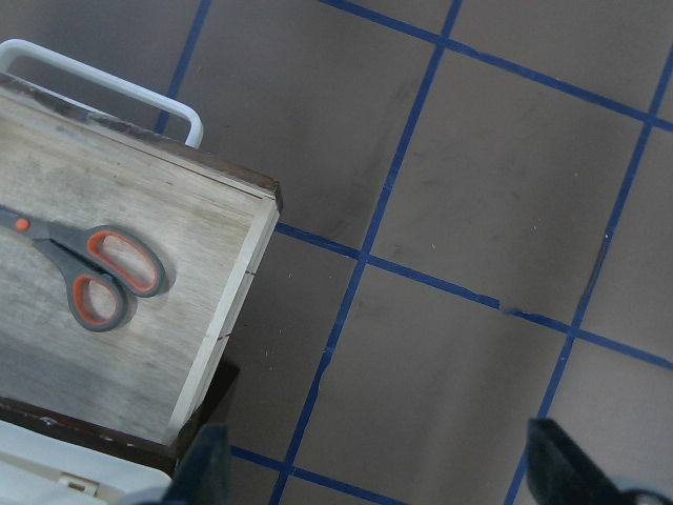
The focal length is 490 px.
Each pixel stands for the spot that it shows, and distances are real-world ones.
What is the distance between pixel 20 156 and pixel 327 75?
29.1 centimetres

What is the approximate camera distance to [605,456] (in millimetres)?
527

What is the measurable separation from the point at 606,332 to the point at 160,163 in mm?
473

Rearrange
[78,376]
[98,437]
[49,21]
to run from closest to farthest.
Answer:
1. [98,437]
2. [78,376]
3. [49,21]

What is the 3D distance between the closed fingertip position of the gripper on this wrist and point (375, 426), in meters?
0.38

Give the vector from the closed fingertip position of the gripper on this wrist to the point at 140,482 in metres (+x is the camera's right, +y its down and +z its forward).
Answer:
(-0.129, 0.077, 0.127)

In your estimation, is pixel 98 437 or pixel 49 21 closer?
pixel 98 437

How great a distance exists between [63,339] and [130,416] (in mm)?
81

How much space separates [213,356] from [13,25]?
16.55 inches

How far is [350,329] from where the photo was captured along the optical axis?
0.52 m

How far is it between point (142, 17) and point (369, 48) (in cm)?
23.6

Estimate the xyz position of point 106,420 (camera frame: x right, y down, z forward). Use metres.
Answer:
(-0.181, 0.130, 0.382)

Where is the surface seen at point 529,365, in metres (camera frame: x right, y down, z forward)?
(0.204, 0.119, 0.521)

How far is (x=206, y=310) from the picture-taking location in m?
0.39

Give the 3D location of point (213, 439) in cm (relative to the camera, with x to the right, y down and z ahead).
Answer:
(-3.4, 5.1, 13.4)

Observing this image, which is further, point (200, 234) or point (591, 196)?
point (591, 196)

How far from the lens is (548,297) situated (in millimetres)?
518

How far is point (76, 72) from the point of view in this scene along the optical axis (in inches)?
14.59

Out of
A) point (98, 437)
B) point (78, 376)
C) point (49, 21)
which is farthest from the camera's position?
point (49, 21)

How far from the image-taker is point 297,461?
51.9 cm

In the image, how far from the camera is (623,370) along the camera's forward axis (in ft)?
1.72

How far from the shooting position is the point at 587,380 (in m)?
0.52

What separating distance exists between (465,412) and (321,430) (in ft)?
0.51

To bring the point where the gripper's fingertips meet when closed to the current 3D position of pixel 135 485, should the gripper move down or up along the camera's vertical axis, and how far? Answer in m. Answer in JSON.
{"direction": "down", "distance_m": 0.077}

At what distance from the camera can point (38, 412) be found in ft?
1.00

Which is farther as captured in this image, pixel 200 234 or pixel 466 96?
pixel 466 96

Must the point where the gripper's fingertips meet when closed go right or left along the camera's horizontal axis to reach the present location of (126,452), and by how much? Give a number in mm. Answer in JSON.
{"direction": "left", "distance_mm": 143}
